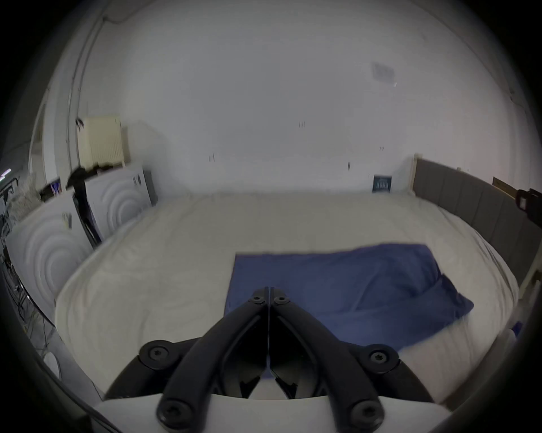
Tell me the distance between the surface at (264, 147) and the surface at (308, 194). I'd say 0.437 meters.
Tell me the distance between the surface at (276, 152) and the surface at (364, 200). I'd say 0.646 meters.
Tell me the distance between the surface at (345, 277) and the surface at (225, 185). I'd say 1.026 meters.
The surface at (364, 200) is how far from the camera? Looks like 0.850 meters.
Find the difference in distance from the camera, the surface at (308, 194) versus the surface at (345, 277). Estimated 0.607 meters.
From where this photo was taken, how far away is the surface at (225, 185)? Depth: 1.153 meters.
